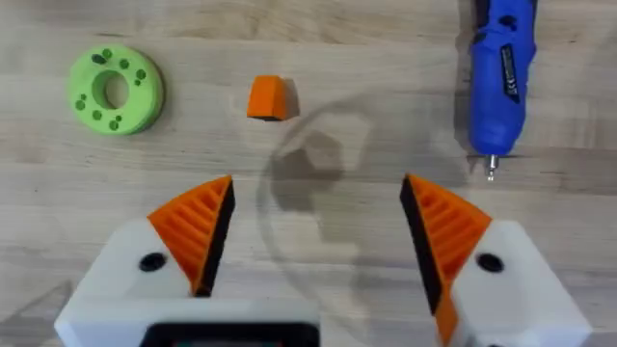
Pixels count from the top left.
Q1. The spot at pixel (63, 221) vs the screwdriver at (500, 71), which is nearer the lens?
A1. screwdriver at (500, 71)

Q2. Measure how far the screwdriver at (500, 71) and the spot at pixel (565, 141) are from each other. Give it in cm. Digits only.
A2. 11

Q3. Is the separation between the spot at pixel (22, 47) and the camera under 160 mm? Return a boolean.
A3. false

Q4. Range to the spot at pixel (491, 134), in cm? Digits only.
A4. 31

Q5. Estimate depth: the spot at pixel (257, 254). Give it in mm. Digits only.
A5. 375

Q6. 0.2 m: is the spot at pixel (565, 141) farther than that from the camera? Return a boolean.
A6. true

